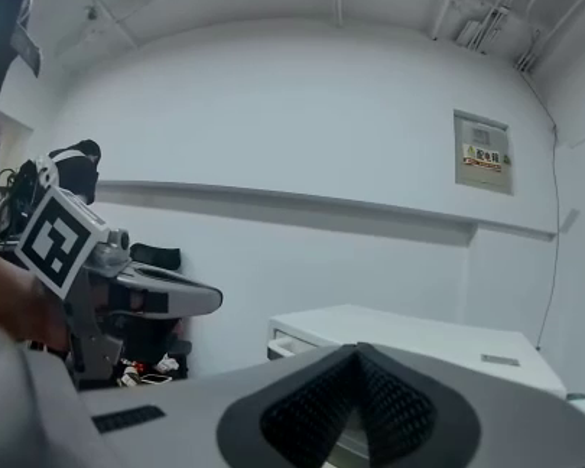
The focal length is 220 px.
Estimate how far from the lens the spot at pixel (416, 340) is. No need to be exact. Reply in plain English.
From the viewpoint of this photo, the spot at pixel (416, 340) is 273 mm away.
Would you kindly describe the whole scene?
The view looks up at a room with plain white walls, with a grey gripper with dark textured finger pads at the bottom edge. A white box-like cabinet or appliance stands just beyond it, and another grey gripper-like device with a black-and-white square marker is on the left. A grey panel with a yellow-and-white warning label is set high on the wall to the right.
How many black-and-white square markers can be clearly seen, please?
There is one black-and-white square marker clearly visible.
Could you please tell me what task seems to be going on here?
Possibly handling a white cabinet or appliance
